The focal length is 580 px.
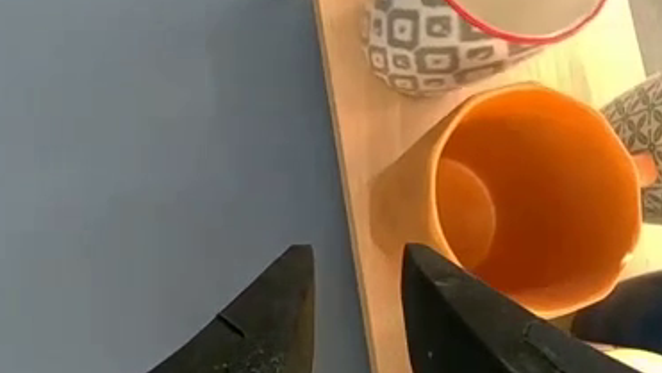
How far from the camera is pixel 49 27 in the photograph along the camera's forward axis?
315 millimetres

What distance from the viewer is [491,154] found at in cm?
28.4

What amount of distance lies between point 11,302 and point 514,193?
260mm

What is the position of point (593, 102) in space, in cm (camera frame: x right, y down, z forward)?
(15.3, -4.9, 34.0)

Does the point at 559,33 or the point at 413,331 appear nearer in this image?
the point at 413,331

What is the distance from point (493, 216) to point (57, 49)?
253 millimetres

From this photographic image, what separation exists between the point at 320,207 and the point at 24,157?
163 millimetres

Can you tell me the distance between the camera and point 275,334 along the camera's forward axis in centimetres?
7.1

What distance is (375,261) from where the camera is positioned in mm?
294

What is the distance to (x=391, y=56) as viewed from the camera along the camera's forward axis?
256 millimetres

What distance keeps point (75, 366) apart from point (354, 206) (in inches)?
6.50

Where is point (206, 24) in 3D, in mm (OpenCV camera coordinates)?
(-73, -95, 338)

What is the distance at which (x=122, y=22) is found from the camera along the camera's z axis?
0.325m

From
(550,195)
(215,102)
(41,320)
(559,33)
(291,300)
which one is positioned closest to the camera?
(291,300)

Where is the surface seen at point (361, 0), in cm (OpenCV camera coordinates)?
(1.6, -10.0, 31.3)

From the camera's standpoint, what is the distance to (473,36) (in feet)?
0.699

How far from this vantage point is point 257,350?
67 mm

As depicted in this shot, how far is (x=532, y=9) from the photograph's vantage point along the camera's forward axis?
0.736 feet

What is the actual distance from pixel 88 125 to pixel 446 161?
195 millimetres

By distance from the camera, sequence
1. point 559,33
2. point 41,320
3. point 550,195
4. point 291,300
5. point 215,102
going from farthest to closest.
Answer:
point 215,102 → point 41,320 → point 550,195 → point 559,33 → point 291,300

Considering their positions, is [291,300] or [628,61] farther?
[628,61]

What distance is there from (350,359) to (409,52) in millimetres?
179
